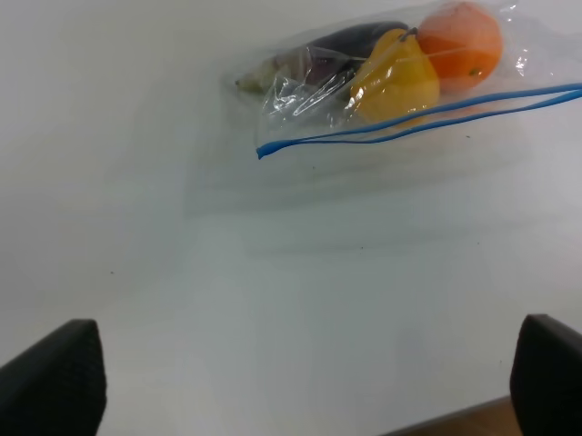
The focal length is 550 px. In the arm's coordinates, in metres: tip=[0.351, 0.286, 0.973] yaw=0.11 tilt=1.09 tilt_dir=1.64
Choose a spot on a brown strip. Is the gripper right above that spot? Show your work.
Brown strip: pixel (456, 419)
Going straight down, the gripper lands: below the image
Offset right in the image ≈ 0.109 m
Offset up in the image ≈ 0.063 m
Image right, in the arm's axes = (cos(yaw), sin(yaw)) = (cos(0.11), sin(0.11)) = (0.994, 0.110)
Image up, in the arm's axes = (-sin(yaw), cos(yaw)) = (-0.110, 0.994)
Move = offset right × image right + offset up × image up = 0.109 × (0.994, 0.110) + 0.063 × (-0.110, 0.994) = (0.101, 0.075) m
Goal = tip + move = (0.351, 0.286) + (0.101, 0.075) = (0.452, 0.361) m
Length of the move = √(0.101² + 0.075²) = 0.126 m
Lined up (within 0.02 m)? 0.126 ≥ 0.02, so no
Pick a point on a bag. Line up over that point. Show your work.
Bag: pixel (309, 76)
Going straight down, the gripper lands: below the image
Offset right in the image ≈ 0.026 m
Offset up in the image ≈ 0.375 m
Image right, in the arm's axes = (cos(yaw), sin(yaw)) = (cos(0.11), sin(0.11)) = (0.994, 0.110)
Image up, in the arm's axes = (-sin(yaw), cos(yaw)) = (-0.110, 0.994)
Move = offset right × image right + offset up × image up = 0.026 × (0.994, 0.110) + 0.375 × (-0.110, 0.994) = (-0.015, 0.376) m
Goal = tip + move = (0.351, 0.286) + (-0.015, 0.376) = (0.336, 0.662) m
Length of the move = √((-0.015)² + 0.376²) = 0.376 m
Lined up to begin with (within 0.02 m)? 0.376 ≥ 0.02, so no
